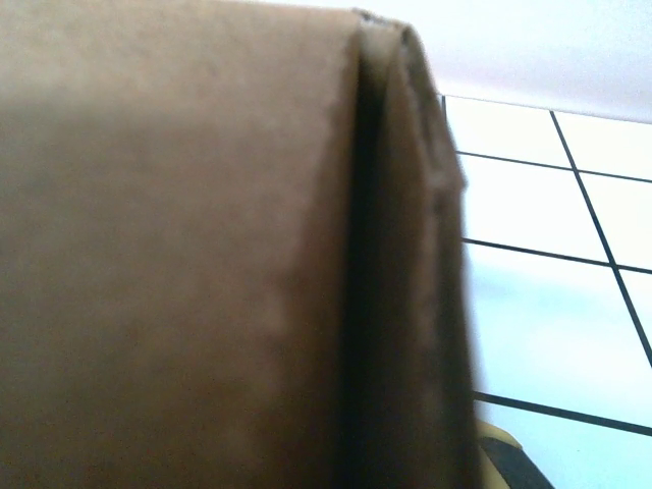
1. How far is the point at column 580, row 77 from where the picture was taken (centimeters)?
38.3
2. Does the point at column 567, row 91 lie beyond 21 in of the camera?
No.
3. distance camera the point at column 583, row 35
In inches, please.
14.2
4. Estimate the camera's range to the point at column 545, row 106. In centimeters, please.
40.4
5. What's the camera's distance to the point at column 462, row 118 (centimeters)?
35.3
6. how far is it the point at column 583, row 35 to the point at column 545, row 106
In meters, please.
0.066
